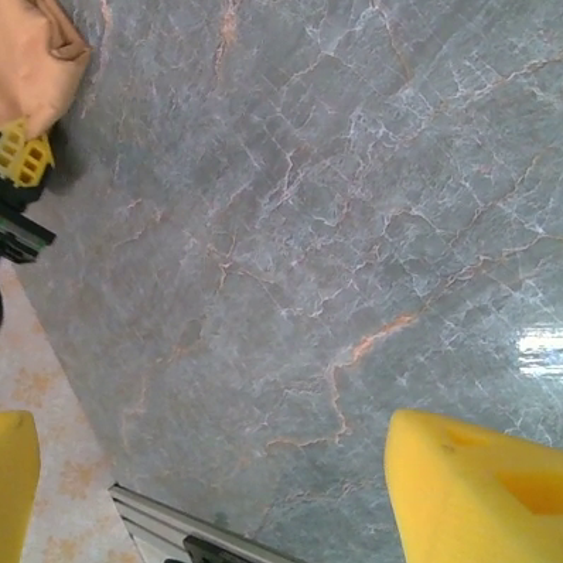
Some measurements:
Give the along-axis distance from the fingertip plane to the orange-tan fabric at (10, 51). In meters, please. 0.384 meters
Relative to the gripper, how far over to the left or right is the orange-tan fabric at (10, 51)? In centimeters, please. 15.8 centimeters to the left
